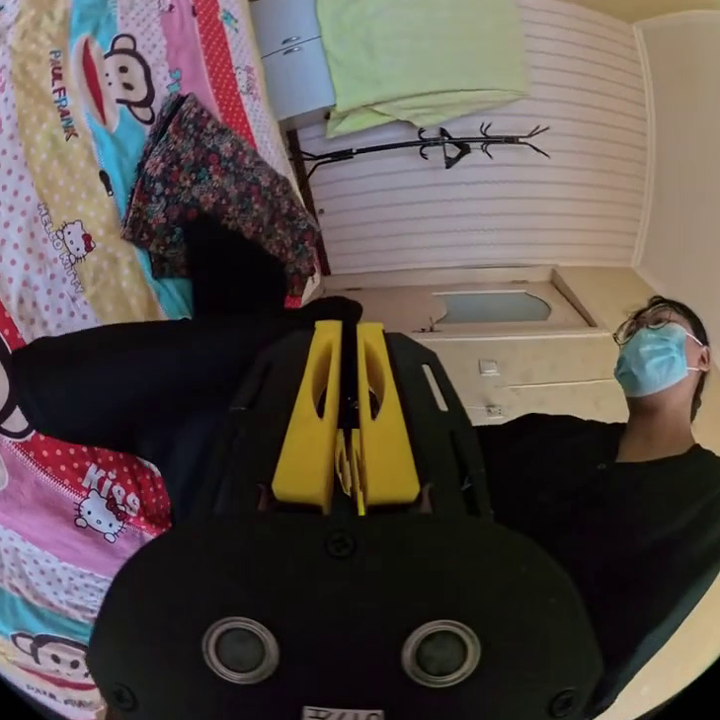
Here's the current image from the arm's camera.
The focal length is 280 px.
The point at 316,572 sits 2 in from the camera.
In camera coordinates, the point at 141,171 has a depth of 9 in.
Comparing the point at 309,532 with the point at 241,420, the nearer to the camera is the point at 309,532.
